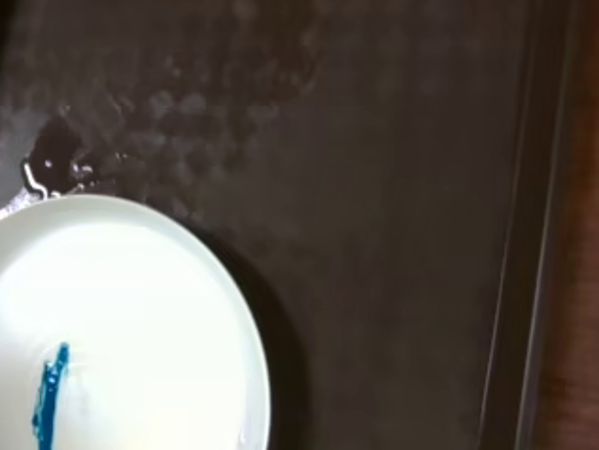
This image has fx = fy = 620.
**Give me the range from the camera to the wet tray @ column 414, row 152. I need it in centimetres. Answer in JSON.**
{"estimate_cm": 27.6}

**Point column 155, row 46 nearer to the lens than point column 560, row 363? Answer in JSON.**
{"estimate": false}

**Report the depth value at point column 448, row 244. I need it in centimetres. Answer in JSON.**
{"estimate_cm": 26.5}

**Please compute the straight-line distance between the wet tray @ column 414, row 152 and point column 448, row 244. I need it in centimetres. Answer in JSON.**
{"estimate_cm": 4.3}

